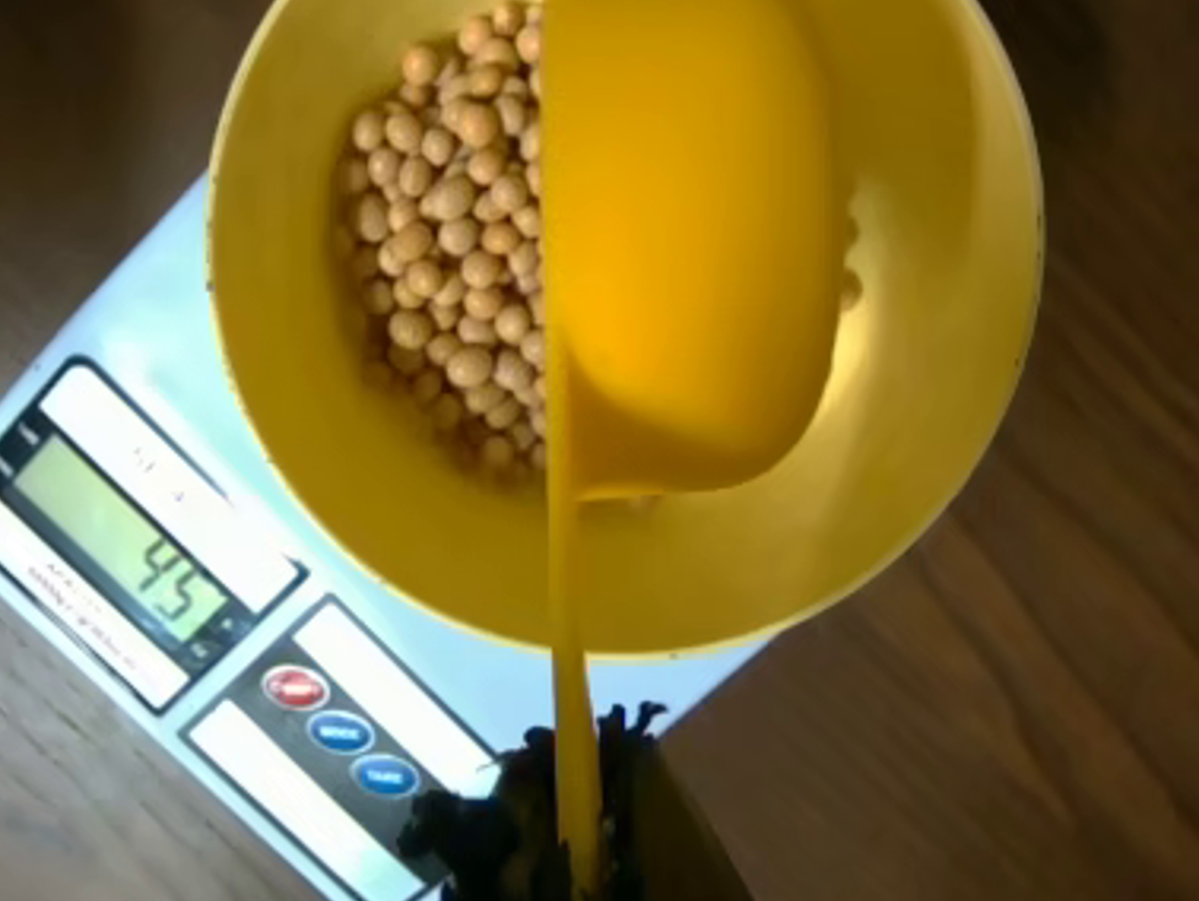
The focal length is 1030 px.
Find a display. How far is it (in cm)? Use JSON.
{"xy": [61, 483], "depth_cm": 22.4}
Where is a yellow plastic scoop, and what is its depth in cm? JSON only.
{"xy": [724, 125], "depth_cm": 10.5}
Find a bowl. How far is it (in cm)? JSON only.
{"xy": [715, 566], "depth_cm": 17.1}
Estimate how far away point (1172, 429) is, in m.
0.23
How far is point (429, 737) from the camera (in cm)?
23.2
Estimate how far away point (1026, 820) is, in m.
0.25
